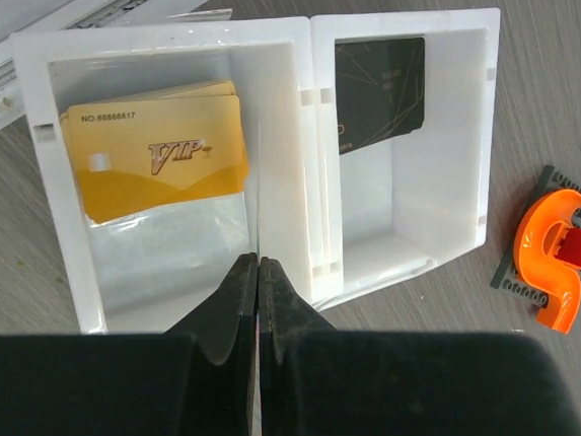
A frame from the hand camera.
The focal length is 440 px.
The camera sees pixel column 460, row 195 at a depth of 28.6 cm.
Between pixel column 328, row 41 and pixel column 346, row 128, the object deeper in the scene is pixel column 346, row 128.
The distance between the lens and pixel column 6, row 148 is 21.4 cm.
The camera's distance to pixel column 138, row 137 comes out to 21.2 cm.
